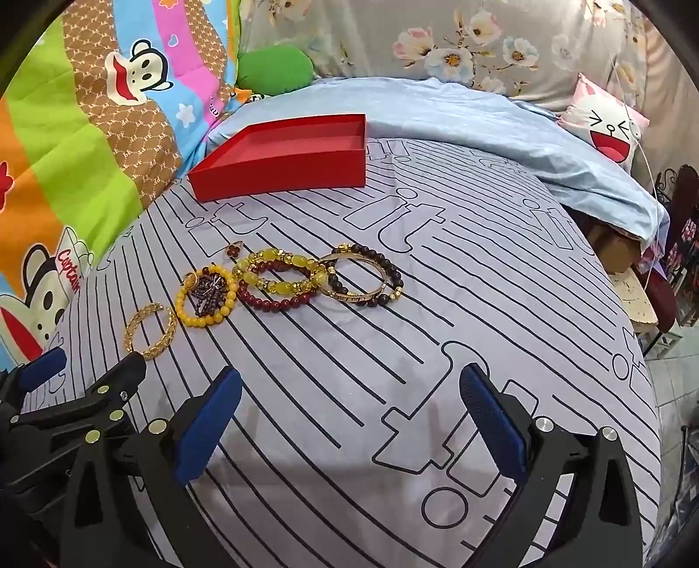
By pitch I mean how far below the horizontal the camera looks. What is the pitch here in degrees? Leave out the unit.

47

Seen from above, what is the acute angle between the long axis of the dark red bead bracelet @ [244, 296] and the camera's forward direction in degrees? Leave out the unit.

77

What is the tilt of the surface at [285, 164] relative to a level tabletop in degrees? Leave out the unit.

89

